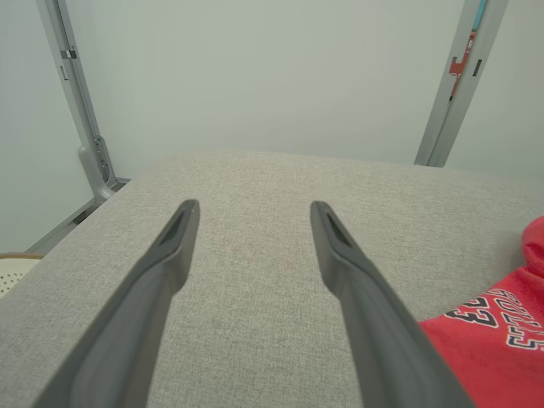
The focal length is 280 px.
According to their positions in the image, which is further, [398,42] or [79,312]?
[398,42]

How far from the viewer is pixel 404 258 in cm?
27.3

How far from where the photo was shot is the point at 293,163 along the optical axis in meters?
0.44

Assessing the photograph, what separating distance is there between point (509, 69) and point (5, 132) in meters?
1.11

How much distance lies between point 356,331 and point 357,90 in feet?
2.33

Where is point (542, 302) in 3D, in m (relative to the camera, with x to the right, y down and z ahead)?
(0.207, 0.075, 0.225)

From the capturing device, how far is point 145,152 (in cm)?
87.3

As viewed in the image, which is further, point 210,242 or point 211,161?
point 211,161

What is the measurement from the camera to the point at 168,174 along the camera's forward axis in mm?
414

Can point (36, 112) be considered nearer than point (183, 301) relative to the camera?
No

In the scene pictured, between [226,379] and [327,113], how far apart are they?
66.6 cm

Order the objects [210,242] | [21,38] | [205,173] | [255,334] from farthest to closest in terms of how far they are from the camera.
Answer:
[21,38]
[205,173]
[210,242]
[255,334]

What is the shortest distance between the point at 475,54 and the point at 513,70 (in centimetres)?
8.9

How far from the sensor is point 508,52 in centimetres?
60.0

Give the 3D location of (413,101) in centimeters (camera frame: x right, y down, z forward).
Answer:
(33.5, -24.5, 68.1)

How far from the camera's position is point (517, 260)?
10.88 inches

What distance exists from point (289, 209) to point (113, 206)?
0.764ft

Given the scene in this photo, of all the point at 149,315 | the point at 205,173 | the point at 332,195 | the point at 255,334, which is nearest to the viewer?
the point at 149,315

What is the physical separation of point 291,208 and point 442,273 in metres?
0.16

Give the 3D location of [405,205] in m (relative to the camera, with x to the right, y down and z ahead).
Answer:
(0.157, 0.002, 0.344)

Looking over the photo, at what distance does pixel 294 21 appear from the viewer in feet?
2.04

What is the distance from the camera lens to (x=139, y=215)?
0.32 m

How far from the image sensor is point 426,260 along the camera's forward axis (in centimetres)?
27.2
